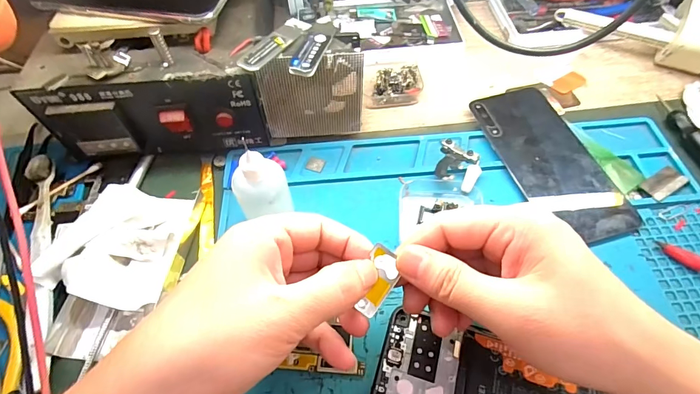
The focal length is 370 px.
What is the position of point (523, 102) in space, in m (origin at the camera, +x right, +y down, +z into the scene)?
(0.160, -0.087, 0.345)

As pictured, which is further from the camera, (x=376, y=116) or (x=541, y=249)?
(x=376, y=116)

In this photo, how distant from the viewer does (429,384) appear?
0.225m

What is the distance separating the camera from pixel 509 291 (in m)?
0.160

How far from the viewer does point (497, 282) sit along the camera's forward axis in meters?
0.167

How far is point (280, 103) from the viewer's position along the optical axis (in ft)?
0.991

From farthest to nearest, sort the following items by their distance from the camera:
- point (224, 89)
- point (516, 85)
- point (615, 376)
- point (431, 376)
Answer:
point (516, 85) → point (224, 89) → point (431, 376) → point (615, 376)

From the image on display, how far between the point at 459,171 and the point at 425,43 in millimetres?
180

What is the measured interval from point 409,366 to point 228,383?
124mm

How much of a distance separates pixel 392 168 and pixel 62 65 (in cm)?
25.6

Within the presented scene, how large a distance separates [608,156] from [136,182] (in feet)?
1.297

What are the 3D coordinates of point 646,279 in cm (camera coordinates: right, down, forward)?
(20.6, 5.8, 26.0)

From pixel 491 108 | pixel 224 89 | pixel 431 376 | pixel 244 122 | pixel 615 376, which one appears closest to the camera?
pixel 615 376

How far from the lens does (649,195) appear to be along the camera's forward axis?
29.3 centimetres

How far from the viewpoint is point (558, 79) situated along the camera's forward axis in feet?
1.235

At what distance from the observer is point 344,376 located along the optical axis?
232 millimetres

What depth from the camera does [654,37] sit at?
36.9 centimetres

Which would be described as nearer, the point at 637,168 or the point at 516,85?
the point at 637,168

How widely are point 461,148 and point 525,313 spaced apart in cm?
19.2

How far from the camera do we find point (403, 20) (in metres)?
0.428

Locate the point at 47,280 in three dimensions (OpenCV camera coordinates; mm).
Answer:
(-208, 57, 257)

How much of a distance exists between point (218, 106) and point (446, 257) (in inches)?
7.91

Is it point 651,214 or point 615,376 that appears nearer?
point 615,376
